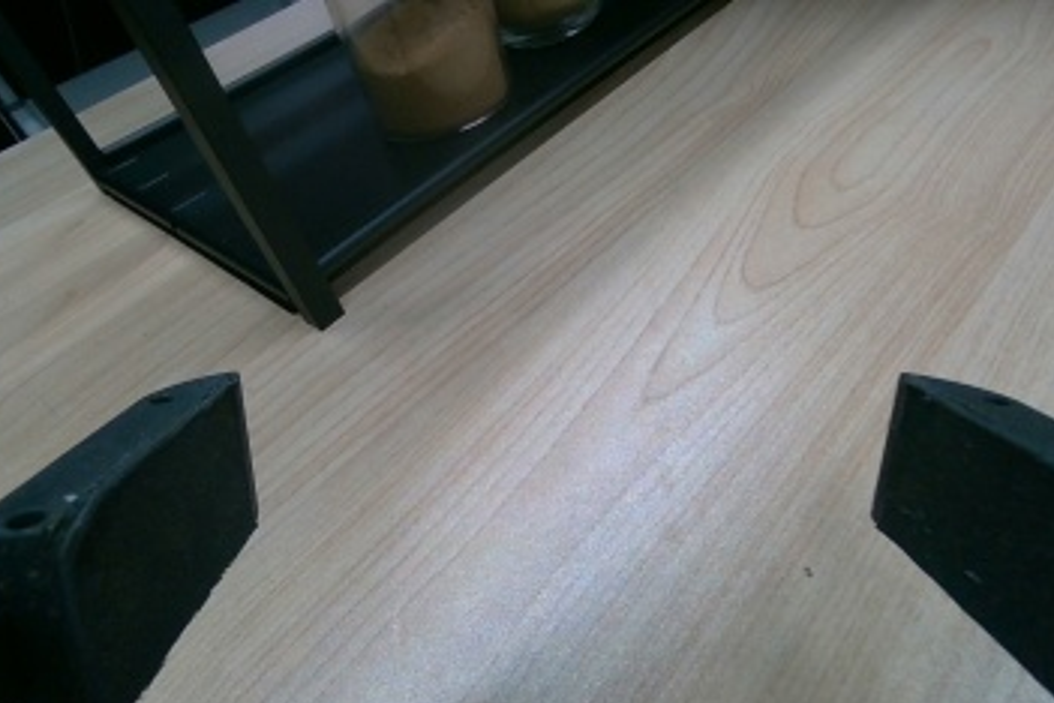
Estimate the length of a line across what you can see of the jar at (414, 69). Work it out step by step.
Actual span ≈ 5.4 cm
Opposite edges: (355, 69), (502, 69)
Span in the image = 502 - 355 = 147 px
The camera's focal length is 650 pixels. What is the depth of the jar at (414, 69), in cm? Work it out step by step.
Depth = focal length * actual span / span in the image = 650 * 5.4 / 147 = 23.9 cm
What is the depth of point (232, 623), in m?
0.129
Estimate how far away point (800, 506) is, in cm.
12.0
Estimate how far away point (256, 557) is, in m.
0.139
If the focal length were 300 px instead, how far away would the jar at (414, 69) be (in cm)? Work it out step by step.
Depth = focal length * actual span / span in the image = 300 * 5.4 / 147 = 11.0 cm
